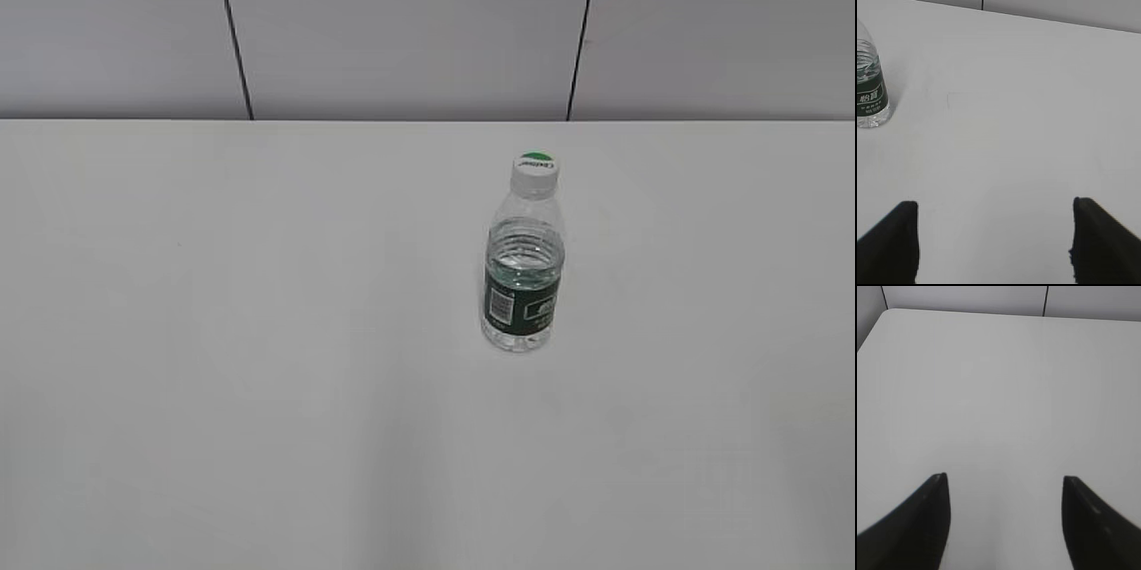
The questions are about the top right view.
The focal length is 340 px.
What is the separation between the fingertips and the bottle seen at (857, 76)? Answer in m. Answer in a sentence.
The distance from the fingertips to the bottle seen at (857, 76) is 0.334 m.

